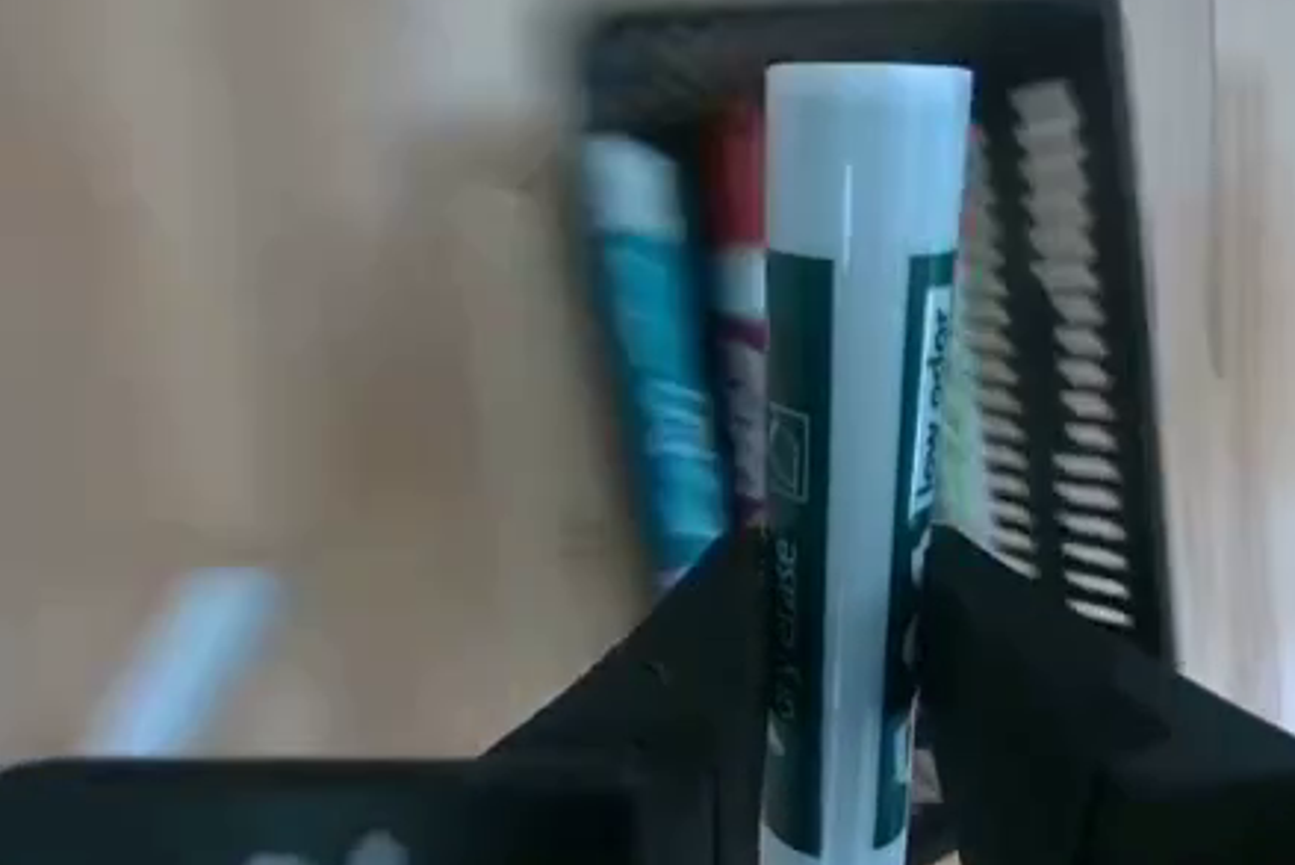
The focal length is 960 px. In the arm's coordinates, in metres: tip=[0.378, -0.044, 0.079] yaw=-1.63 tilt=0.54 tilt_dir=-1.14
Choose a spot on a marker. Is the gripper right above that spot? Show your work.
Marker: at (842, 450)
Where the gripper would land: (577, 437)
Gap right in the image ≈ -0.014 m, ignoring height (the point only appears right of the landing spot because of the viewpoint)
Gap up in the image ≈ 0.016 m
Image right, in the arm's axes = (cos(yaw), sin(yaw)) = (cos(-1.63), sin(-1.63)) = (-0.059, -0.998)
Image up, in the arm's axes = (-sin(yaw), cos(yaw)) = (0.998, -0.059)
Move = gap right * image right + gap up * image up = -0.014 * (-0.059, -0.998) + 0.016 * (0.998, -0.059) = (0.017, 0.013) m
New position = tip + move = (0.378, -0.044) + (0.017, 0.013) = (0.395, -0.031) m
Distance to move = sqrt(0.017^2 + 0.013^2) = 0.021 m
Lined up (within 0.02 m)? 0.021 >= 0.02, so no
